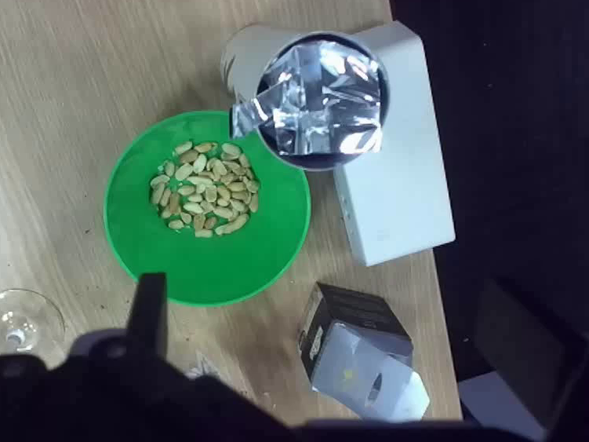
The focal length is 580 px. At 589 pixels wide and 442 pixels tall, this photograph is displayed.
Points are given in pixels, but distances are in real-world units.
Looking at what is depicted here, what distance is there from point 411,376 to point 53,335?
31.5 cm

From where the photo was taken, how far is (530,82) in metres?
1.321

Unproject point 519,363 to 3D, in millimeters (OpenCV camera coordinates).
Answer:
(54, 35, 148)

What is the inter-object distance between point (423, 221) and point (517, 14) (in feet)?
3.180

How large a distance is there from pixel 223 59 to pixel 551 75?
1085 mm

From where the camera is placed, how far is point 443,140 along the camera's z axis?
1.322m

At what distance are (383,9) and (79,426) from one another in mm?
436

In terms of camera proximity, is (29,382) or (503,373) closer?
(29,382)

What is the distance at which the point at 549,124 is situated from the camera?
136.5 cm

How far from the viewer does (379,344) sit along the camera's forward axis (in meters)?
0.455

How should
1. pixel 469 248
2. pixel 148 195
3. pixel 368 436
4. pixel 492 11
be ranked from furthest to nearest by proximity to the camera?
pixel 469 248
pixel 492 11
pixel 148 195
pixel 368 436

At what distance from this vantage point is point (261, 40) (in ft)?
1.216

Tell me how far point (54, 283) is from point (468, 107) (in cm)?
105.1

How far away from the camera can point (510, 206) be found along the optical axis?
1409 mm

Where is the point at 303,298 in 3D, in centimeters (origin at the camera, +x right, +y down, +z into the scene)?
(0.8, 7.3, 54.4)

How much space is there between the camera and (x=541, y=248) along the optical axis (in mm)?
1462

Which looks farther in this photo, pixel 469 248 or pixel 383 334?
pixel 469 248

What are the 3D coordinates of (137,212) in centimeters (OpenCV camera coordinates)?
(-12.8, -0.7, 45.9)

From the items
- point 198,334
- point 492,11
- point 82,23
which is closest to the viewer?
point 82,23

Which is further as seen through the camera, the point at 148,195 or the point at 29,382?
the point at 148,195

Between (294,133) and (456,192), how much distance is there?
44.85 inches

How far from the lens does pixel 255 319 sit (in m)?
0.543

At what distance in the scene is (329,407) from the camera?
23.45 inches
